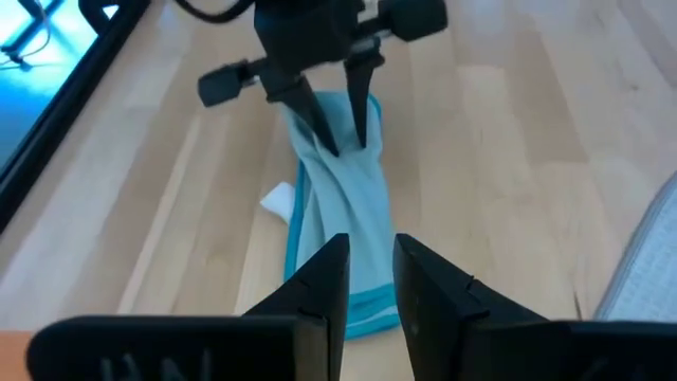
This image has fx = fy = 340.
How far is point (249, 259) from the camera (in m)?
0.267
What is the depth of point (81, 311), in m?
0.259
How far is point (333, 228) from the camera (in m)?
0.268
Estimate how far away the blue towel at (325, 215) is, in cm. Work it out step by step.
Actual size ≈ 7.8 cm
Endpoints: (292, 217), (388, 212)
Apparent size = √((388 − 292)² + (217 − 212)²) = 96 px
Distance from the camera = focal length × actual size ÷ apparent size = 340 × 7.8 ÷ 96 = 27.6 cm
